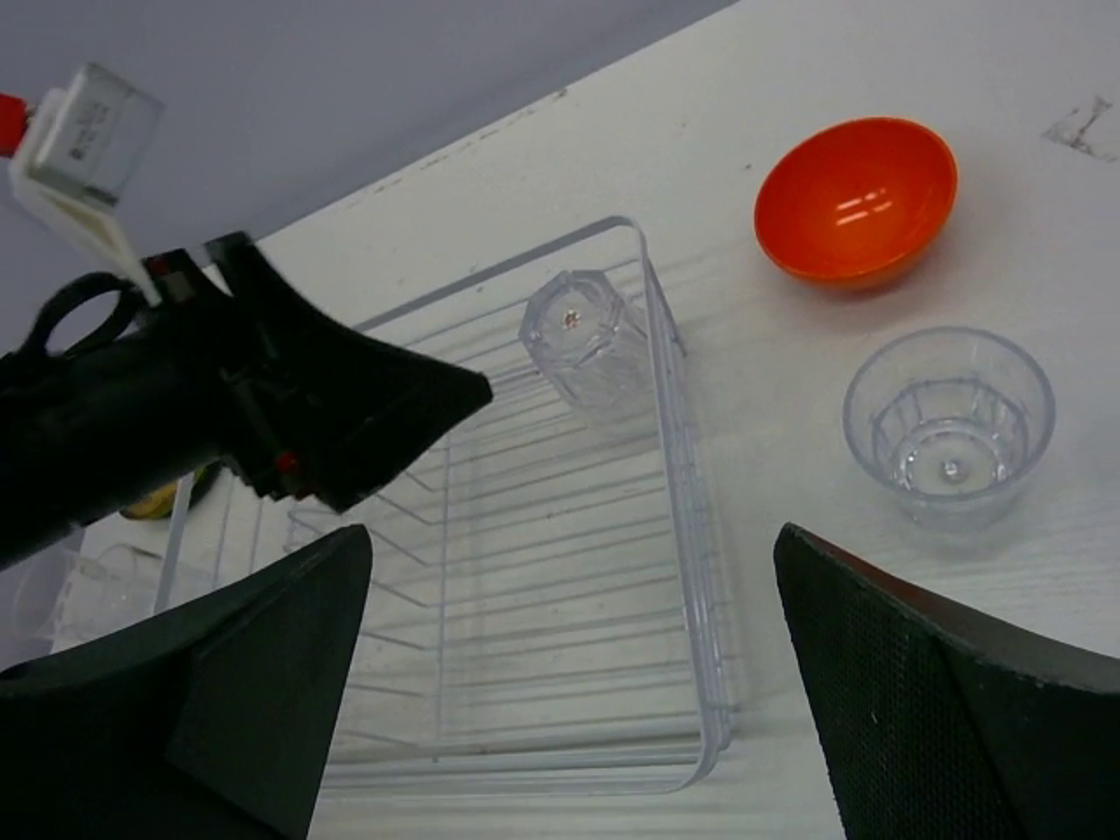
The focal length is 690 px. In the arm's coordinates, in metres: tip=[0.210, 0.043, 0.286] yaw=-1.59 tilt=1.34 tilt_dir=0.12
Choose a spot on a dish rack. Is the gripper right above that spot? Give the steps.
Dish rack: pixel (538, 655)
Spot straight below the gripper: (831, 648)
Offset right in the picture ≈ -0.184 m
Offset up in the picture ≈ 0.006 m
Picture right, in the arm's axes = (cos(yaw), sin(yaw)) = (cos(-1.59), sin(-1.59)) = (-0.019, -1.000)
Picture up, in the arm's axes = (-sin(yaw), cos(yaw)) = (1.000, -0.019)
Move = offset right · picture right + offset up · picture up = -0.184 · (-0.019, -1.000) + 0.006 · (1.000, -0.019) = (0.009, 0.184) m
New position = tip + move = (0.210, 0.043) + (0.009, 0.184) = (0.219, 0.227) m
Length of the move = √(0.009² + 0.184²) = 0.184 m
Lined up (within 0.02 m)? 0.184 ≥ 0.02, so no
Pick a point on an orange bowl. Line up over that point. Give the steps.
Orange bowl: pixel (853, 205)
Spot straight below the gripper: (831, 648)
Offset right in the picture ≈ 0.057 m
Offset up in the picture ≈ 0.262 m
Picture right, in the arm's axes = (cos(yaw), sin(yaw)) = (cos(-1.59), sin(-1.59)) = (-0.019, -1.000)
Picture up, in the arm's axes = (-sin(yaw), cos(yaw)) = (1.000, -0.019)
Move = offset right · picture right + offset up · picture up = 0.057 · (-0.019, -1.000) + 0.262 · (1.000, -0.019) = (0.261, -0.062) m
New position = tip + move = (0.210, 0.043) + (0.261, -0.062) = (0.471, -0.019) m
Length of the move = √(0.261² + (-0.062)²) = 0.268 m
Lined up to begin with (within 0.02 m)? 0.268 ≥ 0.02, so no
